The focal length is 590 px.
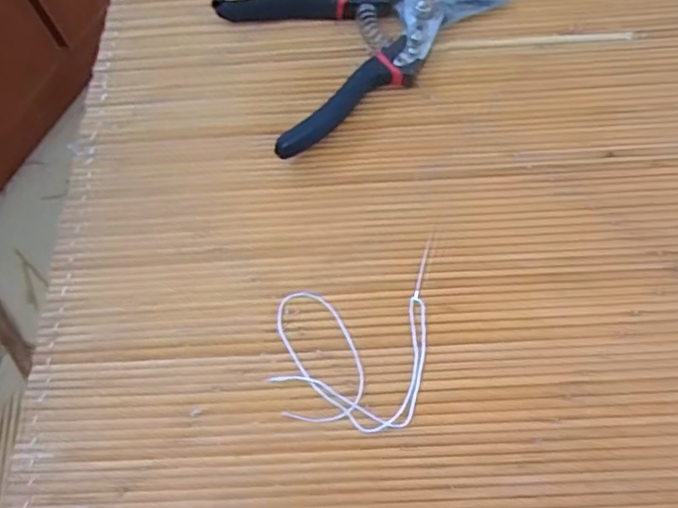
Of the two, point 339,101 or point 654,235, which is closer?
point 654,235

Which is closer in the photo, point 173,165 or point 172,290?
point 172,290

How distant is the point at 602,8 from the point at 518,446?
303 millimetres

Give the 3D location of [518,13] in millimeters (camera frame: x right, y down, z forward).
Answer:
(124, -167, 405)

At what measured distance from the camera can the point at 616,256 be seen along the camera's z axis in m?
0.320

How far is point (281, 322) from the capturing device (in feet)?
1.061

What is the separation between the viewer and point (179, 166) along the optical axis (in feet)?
1.236

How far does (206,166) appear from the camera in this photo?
37.5 cm

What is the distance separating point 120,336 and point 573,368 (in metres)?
0.243

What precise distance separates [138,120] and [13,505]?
238 millimetres

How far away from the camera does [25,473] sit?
0.297 meters

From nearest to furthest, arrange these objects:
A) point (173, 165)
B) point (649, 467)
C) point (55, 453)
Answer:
point (649, 467) → point (55, 453) → point (173, 165)

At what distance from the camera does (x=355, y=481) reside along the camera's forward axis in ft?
0.928

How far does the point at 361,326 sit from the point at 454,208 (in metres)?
0.092

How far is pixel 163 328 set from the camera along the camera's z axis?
331 millimetres

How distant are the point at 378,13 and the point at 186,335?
252 mm

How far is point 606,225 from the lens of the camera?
330mm

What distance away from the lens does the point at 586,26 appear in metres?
0.396

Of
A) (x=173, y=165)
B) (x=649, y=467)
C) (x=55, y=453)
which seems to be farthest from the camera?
(x=173, y=165)

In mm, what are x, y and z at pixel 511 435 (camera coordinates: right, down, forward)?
(85, 89, 283)

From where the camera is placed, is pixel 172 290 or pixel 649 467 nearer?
pixel 649 467

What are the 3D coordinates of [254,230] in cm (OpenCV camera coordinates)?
(-5.1, -1.4, 35.4)

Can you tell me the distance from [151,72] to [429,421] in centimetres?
30.3
